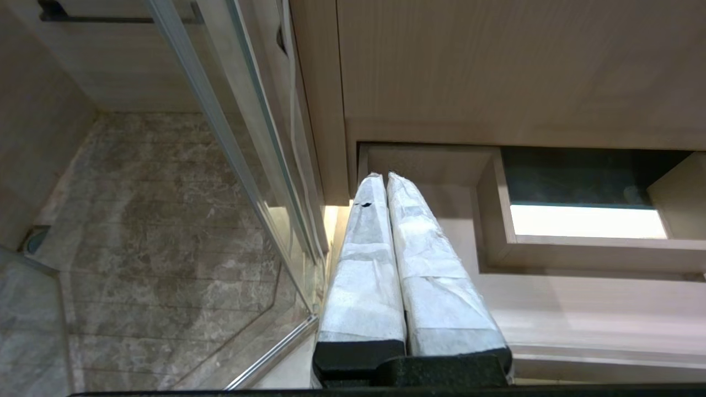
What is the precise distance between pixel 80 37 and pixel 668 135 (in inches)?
55.33

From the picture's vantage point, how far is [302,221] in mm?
723

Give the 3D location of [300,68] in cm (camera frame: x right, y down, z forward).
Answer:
(-7.8, -20.0, 51.9)

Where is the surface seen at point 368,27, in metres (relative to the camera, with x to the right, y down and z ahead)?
(0.017, -0.231, 0.462)

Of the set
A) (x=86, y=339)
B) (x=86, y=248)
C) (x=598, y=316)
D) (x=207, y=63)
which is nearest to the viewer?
(x=207, y=63)

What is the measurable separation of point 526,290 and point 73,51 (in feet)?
4.437

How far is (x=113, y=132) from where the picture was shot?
1.203 meters

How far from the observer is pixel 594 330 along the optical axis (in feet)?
2.128

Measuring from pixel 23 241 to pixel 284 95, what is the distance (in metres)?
1.030

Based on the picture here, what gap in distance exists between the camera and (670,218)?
28.98 inches

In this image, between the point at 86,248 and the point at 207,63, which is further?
the point at 86,248

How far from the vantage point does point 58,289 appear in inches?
34.85

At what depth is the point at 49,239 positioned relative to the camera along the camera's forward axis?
3.275 ft

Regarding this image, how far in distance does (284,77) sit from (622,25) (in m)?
0.427

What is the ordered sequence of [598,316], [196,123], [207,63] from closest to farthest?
1. [207,63]
2. [598,316]
3. [196,123]

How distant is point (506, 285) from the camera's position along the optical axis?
0.690m

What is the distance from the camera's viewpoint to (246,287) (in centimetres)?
92.2

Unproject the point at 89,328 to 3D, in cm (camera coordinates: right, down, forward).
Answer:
(-64.8, 29.7, 87.3)

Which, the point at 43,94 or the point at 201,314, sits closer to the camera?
the point at 201,314

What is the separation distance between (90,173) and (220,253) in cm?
53.6

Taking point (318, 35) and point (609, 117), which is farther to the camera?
point (609, 117)

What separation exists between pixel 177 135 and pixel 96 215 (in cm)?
34.3

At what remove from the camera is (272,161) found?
0.491 metres
